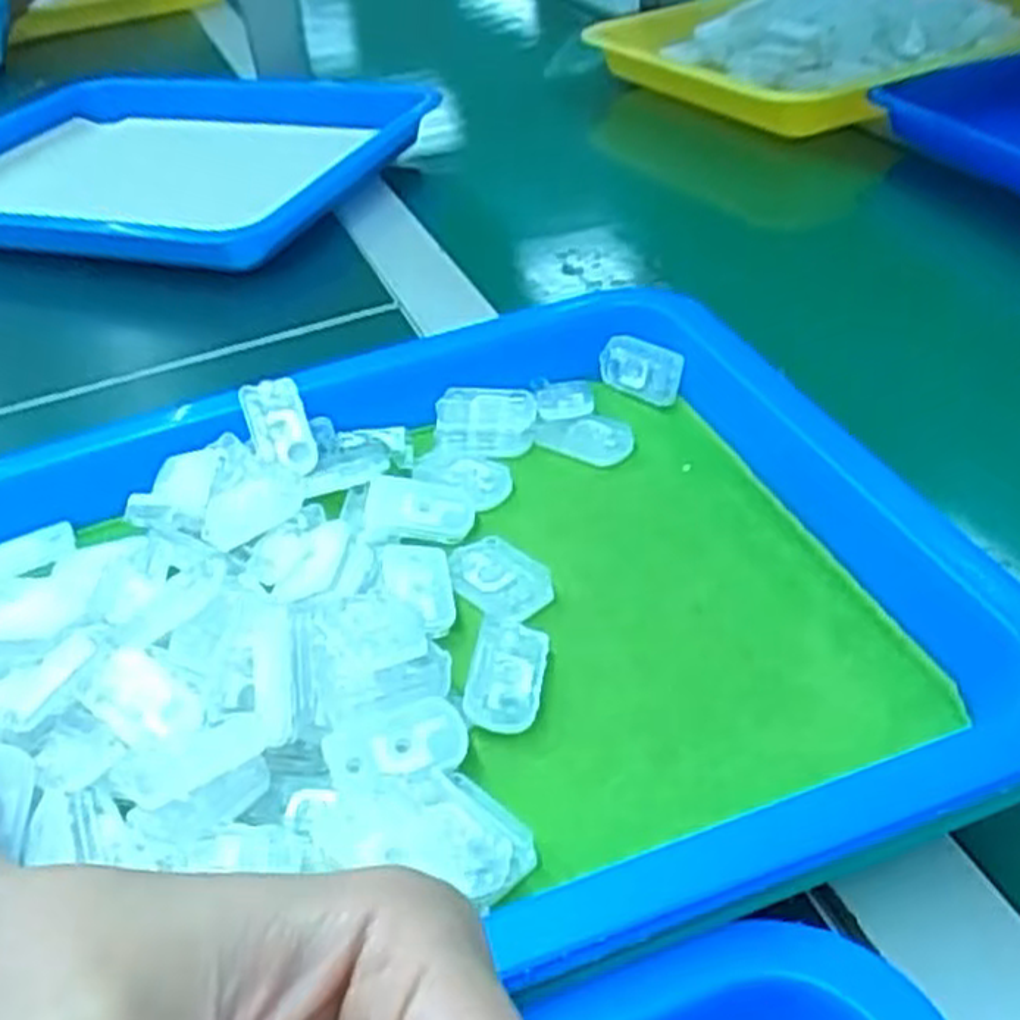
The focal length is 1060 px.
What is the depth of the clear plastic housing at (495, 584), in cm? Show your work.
Endpoints: (454, 550), (544, 609)
Real size ≈ 3.5 cm
Size in the image = √((544 − 454)² + (609 − 550)²) = 108 px
Depth = focal length × real size / size in the image = 1060 × 3.5 / 108 = 34.4 cm
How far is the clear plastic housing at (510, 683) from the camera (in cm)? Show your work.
Endpoints: (520, 623), (492, 733)
Real size ≈ 3.3 cm
Size in the image = √((520 − 492)² + (733 − 623)²) = 114 px
Depth = focal length × real size / size in the image = 1060 × 3.3 / 114 = 30.7 cm
